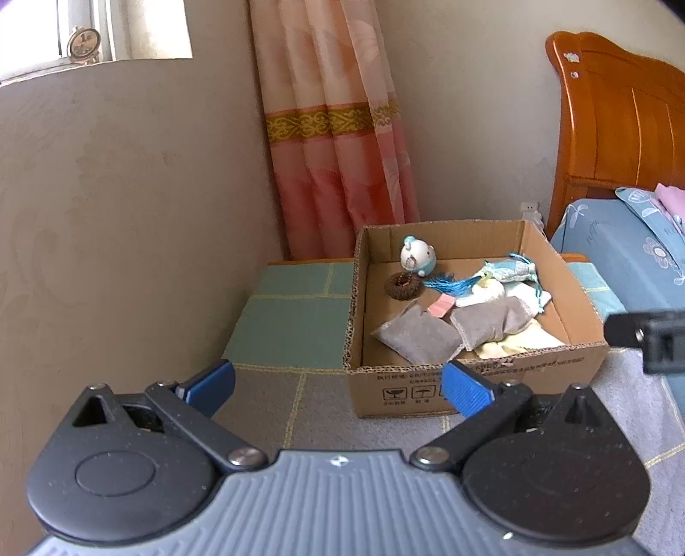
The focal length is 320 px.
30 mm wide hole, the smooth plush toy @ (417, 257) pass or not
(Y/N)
N.
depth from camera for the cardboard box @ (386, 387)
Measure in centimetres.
The depth is 25.0 cm.
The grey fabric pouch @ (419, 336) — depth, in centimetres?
The grey fabric pouch @ (419, 336) sits about 31.2 cm away.
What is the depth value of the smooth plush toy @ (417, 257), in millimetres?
Approximately 395 mm.
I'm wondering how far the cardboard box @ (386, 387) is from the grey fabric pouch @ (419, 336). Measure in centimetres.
They're about 8.2 cm apart.
